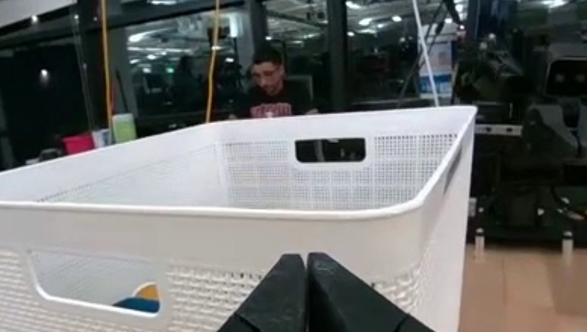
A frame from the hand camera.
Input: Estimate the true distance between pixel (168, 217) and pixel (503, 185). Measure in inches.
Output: That's roughly 25.2 inches.
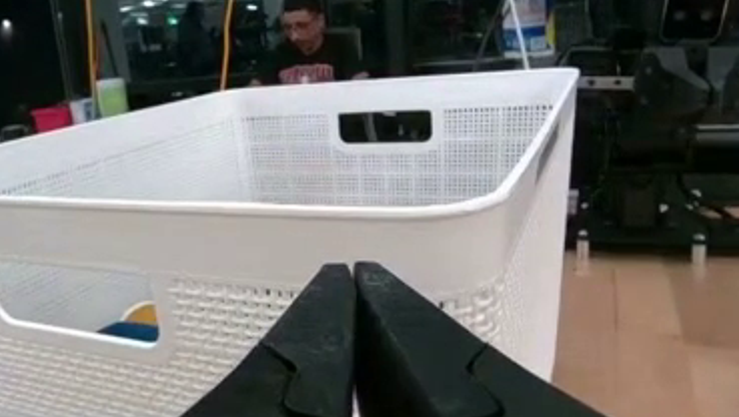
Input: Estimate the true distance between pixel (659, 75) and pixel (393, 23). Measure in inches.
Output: That's roughly 29.2 inches.
